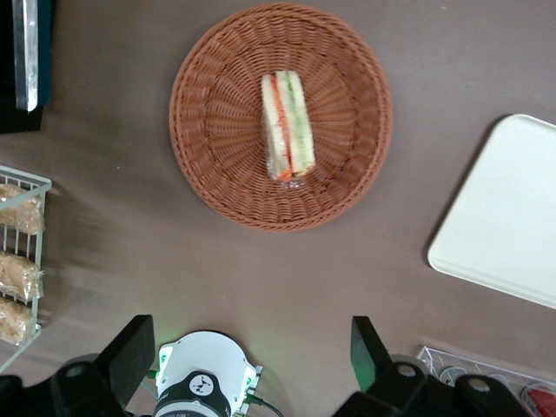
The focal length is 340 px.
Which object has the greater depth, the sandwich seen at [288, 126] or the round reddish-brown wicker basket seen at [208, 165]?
Ranking the sandwich seen at [288, 126] and the round reddish-brown wicker basket seen at [208, 165] by depth, the farther comes out as the round reddish-brown wicker basket.
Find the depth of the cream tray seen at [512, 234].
The distance between the lens and the cream tray seen at [512, 234] is 538mm.
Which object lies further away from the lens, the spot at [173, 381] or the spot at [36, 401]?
Of the spot at [173, 381] and the spot at [36, 401], the one sitting further away is the spot at [173, 381].
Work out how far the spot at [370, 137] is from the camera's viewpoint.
The camera sees the spot at [370, 137] at a depth of 460mm.
